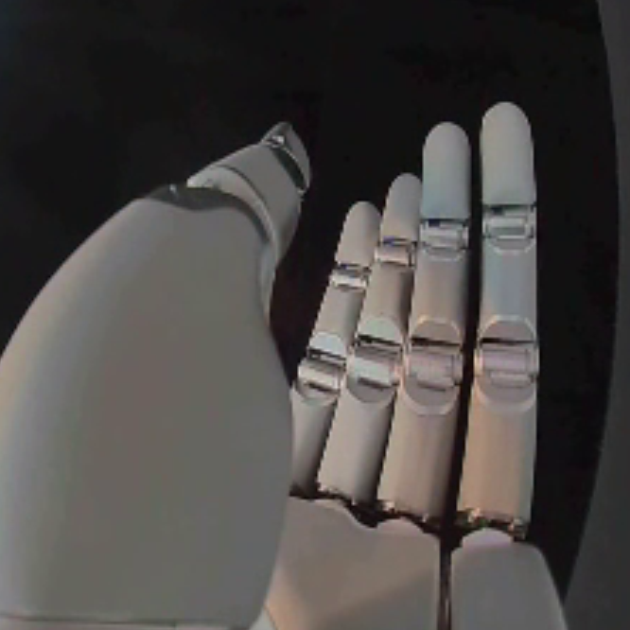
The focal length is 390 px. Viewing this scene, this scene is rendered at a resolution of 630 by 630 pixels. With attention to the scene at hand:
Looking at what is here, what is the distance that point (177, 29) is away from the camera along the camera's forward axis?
0.632 m

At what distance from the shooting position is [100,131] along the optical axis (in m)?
0.640

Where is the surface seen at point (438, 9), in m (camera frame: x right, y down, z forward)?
(0.231, -0.407, 0.576)

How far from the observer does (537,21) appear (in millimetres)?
544

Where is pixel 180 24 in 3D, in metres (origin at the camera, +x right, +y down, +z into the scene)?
(-0.246, -0.452, 0.631)

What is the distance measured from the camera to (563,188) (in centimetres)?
51.2

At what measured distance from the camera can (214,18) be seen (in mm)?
624

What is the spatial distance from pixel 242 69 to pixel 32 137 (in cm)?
49.9

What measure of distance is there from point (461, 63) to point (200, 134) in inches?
17.81

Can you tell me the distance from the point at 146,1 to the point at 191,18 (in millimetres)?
130

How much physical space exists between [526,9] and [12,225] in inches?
42.27

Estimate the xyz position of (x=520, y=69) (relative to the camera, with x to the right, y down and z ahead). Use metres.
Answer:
(0.351, -0.305, 0.547)

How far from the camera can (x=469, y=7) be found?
56.7 centimetres

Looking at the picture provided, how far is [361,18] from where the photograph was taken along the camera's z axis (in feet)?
1.945

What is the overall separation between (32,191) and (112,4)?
1.251 ft

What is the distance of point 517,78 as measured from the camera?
1.791 ft

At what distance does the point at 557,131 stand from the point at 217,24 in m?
0.606

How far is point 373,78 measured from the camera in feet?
1.924
